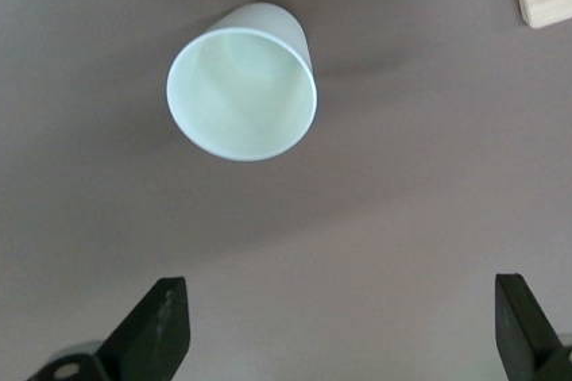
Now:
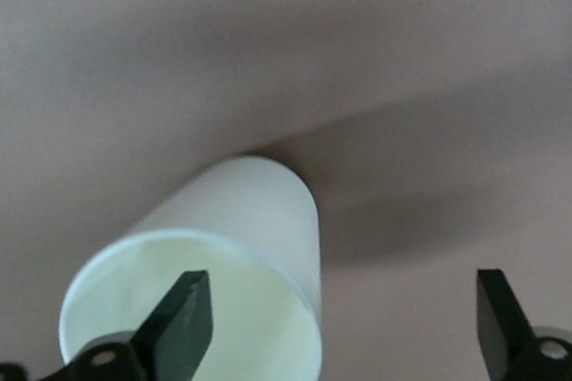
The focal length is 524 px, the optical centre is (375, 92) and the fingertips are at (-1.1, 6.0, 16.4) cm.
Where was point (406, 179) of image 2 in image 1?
[367, 17]
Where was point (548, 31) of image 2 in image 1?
out of view
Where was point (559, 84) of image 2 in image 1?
out of view
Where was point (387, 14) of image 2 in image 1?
out of view
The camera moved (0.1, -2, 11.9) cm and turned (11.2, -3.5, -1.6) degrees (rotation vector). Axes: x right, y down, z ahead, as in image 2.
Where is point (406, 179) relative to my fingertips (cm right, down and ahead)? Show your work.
Match in image 1: (367, 17)
Lens distortion: small
With the camera's turn undone = (367, 17) rotated by (-11.2, 3.5, 1.6) degrees = (400, 120)
Shift in y = 120 - 179 = -59 px
Pixels from centre = 120 - 92 = 28 px
Depth = (focal length * move down - pixels from centre * move ahead) / shift = (524 * (-2) - 28 * 11.9) / (-59) = (-1048 - 333.2) / (-59) = -1381.2 / (-59) = 23.4 cm
Right of the camera = (x - centre x) * depth / focal length = (406 - 375) * 23.4 / 524 = 1.4 cm
Down from the camera = (y - centre y) * depth / focal length = (179 - 92) * 23.4 / 524 = 3.9 cm
Offset = (right, down, depth) - fingertips = (1.4, 3.9, 23.4) - (-1.1, 6.0, 16.4) = (2.5, -2.1, 7.0) cm
Between the fingers? no
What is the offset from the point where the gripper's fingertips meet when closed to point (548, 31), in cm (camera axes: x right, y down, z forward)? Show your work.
Match in image 1: out of view, so can't triangulate
Depth ~ 20.9 cm
Right of the camera = (x - centre x) * depth / focal length = (548 - 375) * 20.9 / 524 = 6.9 cm
Down from the camera = (y - centre y) * depth / focal length = (31 - 92) * 20.9 / 524 = -2.4 cm
Offset = (right, down, depth) - fingertips = (6.9, -2.4, 20.9) - (-1.1, 6.0, 16.4) = (8.0, -8.4, 4.5) cm
Between the fingers? no
